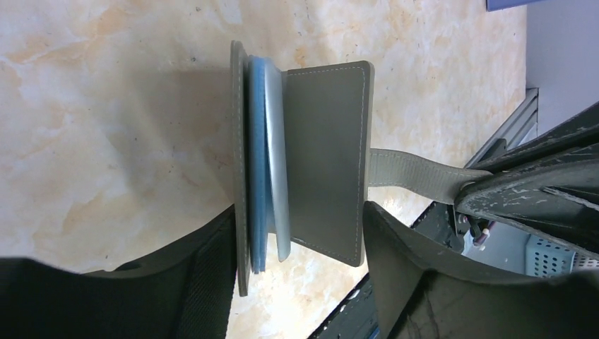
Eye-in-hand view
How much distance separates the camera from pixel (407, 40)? Looking through the camera, pixel (407, 40) is about 11.4 in away.
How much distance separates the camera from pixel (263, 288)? Looking through the camera, pixel (263, 288) is about 8.4 in away.
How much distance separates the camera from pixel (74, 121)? Looking through the camera, pixel (74, 121) is about 5.2 in away.
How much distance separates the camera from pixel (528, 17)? Looking through the camera, pixel (528, 17) is about 22.0 in away.
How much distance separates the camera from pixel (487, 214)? Looking through the camera, pixel (487, 214) is about 5.7 in away.
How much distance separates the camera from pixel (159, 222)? Looking through the camera, pixel (159, 222) is about 6.4 in away.
